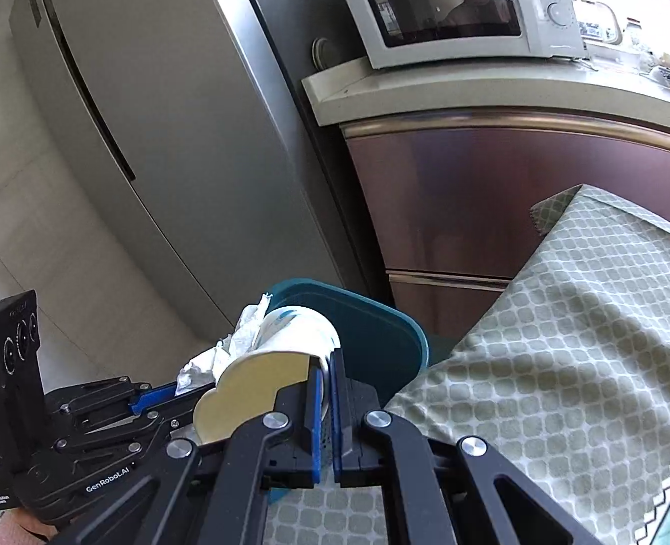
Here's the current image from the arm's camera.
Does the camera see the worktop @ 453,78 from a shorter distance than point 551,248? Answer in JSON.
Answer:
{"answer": false}
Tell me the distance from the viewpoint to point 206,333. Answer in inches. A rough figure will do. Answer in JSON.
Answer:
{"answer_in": 49}
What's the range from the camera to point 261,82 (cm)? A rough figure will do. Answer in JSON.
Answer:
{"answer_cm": 37}
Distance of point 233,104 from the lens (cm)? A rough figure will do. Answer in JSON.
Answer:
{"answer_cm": 39}
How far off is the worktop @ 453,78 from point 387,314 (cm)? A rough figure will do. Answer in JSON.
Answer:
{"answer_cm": 34}
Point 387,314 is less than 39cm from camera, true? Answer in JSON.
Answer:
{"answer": true}
